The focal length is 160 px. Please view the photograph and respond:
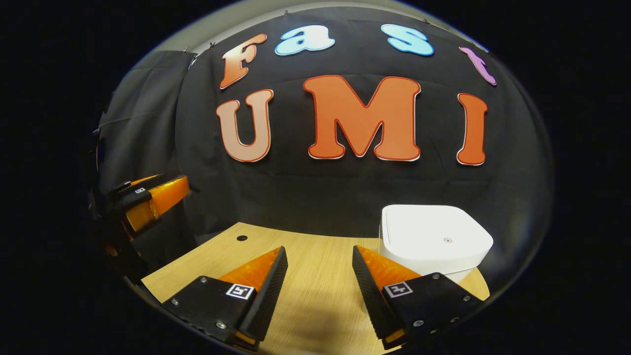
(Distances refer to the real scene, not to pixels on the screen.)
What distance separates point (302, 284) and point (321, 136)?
49.7 cm

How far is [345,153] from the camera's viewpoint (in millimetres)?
462

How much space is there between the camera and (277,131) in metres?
0.49

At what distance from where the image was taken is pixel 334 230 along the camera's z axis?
0.61 metres

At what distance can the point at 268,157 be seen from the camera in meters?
0.55

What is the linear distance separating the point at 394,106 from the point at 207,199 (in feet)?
2.85

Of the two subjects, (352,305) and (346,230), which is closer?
(352,305)

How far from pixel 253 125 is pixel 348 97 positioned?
34.2 centimetres

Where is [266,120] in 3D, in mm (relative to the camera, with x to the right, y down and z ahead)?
(-156, -278, 480)

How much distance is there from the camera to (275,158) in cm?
53.8

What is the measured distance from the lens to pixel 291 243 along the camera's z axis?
0.62 m

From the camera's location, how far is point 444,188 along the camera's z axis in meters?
0.42

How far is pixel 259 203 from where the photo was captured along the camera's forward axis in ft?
2.17

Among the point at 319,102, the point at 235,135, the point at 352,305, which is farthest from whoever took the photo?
the point at 235,135

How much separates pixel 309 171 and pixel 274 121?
22.2 centimetres

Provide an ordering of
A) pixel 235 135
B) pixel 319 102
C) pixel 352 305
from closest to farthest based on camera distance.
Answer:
pixel 352 305, pixel 319 102, pixel 235 135

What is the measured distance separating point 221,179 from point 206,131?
0.29 metres

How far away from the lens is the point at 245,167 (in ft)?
1.96

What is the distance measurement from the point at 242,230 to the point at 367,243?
0.56 metres

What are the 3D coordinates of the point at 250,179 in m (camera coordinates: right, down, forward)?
(-0.251, -0.061, 0.617)

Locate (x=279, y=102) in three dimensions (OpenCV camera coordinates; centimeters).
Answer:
(-10.8, -33.0, 43.9)

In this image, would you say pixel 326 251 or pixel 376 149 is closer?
pixel 376 149
